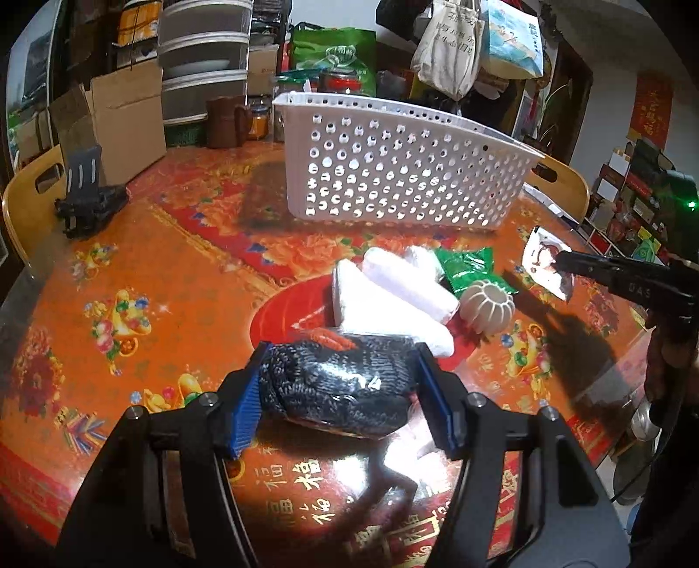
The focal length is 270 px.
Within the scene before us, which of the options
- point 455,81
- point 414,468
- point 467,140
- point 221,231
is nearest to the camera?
point 414,468

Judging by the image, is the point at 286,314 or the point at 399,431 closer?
the point at 399,431

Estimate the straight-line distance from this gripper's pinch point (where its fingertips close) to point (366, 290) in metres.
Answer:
0.055

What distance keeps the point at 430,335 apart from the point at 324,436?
85 millimetres

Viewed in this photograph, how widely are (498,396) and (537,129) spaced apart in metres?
2.560

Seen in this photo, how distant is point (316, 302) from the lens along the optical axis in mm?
199

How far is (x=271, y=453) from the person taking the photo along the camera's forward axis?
115mm

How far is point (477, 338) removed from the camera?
18.7 cm

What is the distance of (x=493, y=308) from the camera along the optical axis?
0.164 metres

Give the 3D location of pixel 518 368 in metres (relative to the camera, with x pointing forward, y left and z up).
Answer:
(0.166, -0.137, -0.071)

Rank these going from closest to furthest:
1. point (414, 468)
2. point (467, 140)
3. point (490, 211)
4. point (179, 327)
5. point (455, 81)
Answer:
point (414, 468) < point (179, 327) < point (467, 140) < point (490, 211) < point (455, 81)

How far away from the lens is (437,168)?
23.2 cm

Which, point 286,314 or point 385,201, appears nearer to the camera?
point 286,314

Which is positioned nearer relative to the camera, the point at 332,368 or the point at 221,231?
the point at 332,368

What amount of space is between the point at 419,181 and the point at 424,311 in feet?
0.430

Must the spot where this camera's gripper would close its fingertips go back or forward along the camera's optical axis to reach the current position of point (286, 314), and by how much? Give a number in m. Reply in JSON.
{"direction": "forward", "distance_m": 0.057}

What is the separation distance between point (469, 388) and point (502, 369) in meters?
0.037

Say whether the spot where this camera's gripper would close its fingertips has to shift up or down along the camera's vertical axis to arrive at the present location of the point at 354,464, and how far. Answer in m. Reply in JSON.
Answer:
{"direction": "down", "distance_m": 0.064}

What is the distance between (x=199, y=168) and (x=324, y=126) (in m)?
0.306

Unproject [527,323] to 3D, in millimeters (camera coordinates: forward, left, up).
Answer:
(203, -173, -43)

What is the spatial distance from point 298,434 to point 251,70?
3.592ft

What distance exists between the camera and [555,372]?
16.2 centimetres

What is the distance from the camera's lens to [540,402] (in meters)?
0.143

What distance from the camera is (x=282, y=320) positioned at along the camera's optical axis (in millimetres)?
183

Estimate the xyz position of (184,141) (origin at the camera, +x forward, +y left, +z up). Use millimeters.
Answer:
(496, 370, 317)

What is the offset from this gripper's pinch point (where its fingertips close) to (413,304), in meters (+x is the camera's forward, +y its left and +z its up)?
(0.049, -0.050, 0.016)

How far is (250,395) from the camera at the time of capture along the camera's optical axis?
81 millimetres
